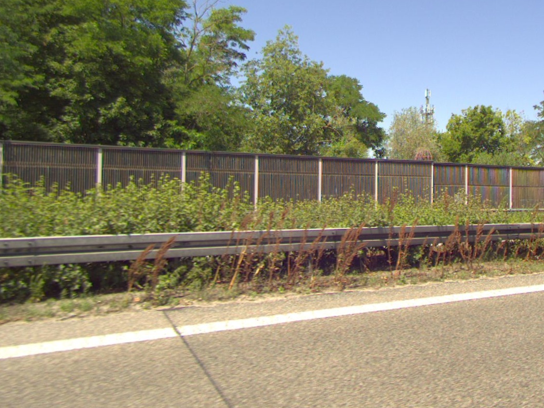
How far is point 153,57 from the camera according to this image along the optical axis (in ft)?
105

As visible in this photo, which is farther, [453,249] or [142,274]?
[453,249]

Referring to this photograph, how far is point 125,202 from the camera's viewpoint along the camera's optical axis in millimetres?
6836

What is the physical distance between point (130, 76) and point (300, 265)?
960 inches

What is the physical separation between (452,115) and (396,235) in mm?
45102

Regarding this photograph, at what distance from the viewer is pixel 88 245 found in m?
6.49

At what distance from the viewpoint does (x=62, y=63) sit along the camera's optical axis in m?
27.1

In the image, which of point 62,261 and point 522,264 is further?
point 522,264

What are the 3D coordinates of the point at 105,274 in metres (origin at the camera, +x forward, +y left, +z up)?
(6.81, 2.01, -0.83)

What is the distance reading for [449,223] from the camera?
7980 mm

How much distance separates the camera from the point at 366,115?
39270 mm

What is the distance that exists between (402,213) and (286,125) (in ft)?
84.2

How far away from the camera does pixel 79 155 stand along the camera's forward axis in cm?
2648

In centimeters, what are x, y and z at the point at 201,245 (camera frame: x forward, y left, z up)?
(695, 88, -51)

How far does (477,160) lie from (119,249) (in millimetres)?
33894

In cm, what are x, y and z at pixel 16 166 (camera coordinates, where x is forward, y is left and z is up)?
(2561, 1141, 171)

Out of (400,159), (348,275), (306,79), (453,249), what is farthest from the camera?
(306,79)

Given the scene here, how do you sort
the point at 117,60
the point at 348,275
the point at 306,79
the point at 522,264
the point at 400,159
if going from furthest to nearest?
1. the point at 306,79
2. the point at 400,159
3. the point at 117,60
4. the point at 522,264
5. the point at 348,275

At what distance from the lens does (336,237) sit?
25.2ft

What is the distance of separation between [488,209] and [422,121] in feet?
101

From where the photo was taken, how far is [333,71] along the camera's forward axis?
142ft

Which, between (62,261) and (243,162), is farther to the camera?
(243,162)

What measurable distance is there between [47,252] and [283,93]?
2944 cm
